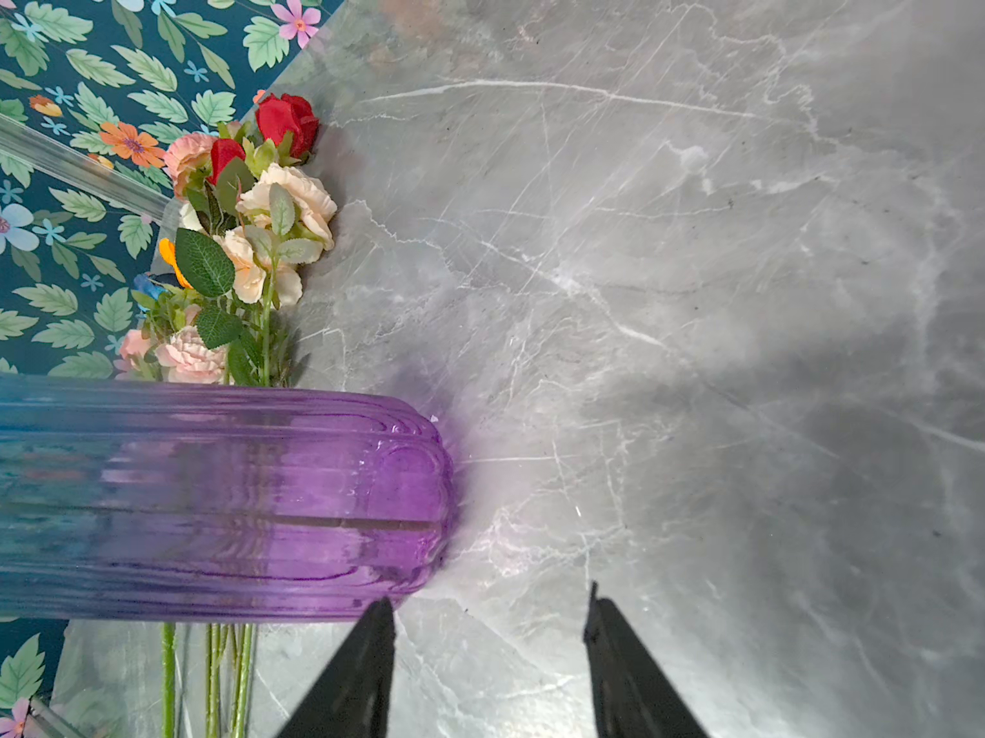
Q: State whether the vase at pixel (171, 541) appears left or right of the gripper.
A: Left.
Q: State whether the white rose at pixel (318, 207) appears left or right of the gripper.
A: Left.
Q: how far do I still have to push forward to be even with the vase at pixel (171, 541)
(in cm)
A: 6.1 centimetres.
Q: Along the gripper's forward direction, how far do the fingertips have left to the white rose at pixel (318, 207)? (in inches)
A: 12.2 inches.
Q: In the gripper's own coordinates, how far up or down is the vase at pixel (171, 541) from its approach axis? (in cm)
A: Down by 4.0 centimetres.
